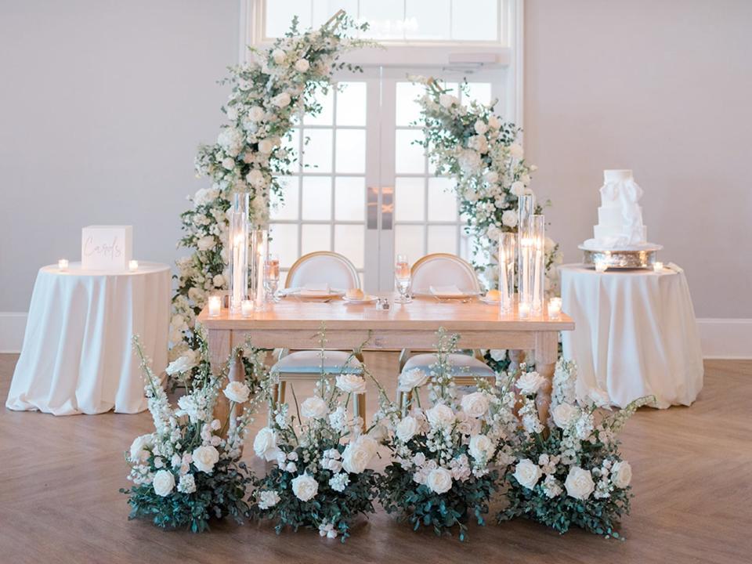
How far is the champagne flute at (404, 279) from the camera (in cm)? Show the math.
Endpoints: (402, 256), (402, 302)
Actual size: about 20.3 cm
Size in the image = 302 - 256 = 46 px
Focal length: about 890 px
Depth = focal length * actual size / size in the image = 890 * 20.3 / 46 = 392.8 cm
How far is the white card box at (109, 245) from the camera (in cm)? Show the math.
Endpoints: (81, 248), (132, 248)
Actual size: about 29.3 cm
Size in the image = 132 - 81 = 51 px
Depth = focal length * actual size / size in the image = 890 * 29.3 / 51 = 511.3 cm
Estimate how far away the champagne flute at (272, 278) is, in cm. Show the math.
Endpoints: (272, 258), (272, 299)
Actual size: about 18.6 cm
Size in the image = 299 - 258 = 41 px
Depth = focal length * actual size / size in the image = 890 * 18.6 / 41 = 403.8 cm
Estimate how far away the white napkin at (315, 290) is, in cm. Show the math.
Endpoints: (300, 291), (330, 291)
Actual size: about 14.1 cm
Size in the image = 330 - 300 = 30 px
Depth = focal length * actual size / size in the image = 890 * 14.1 / 30 = 418.3 cm
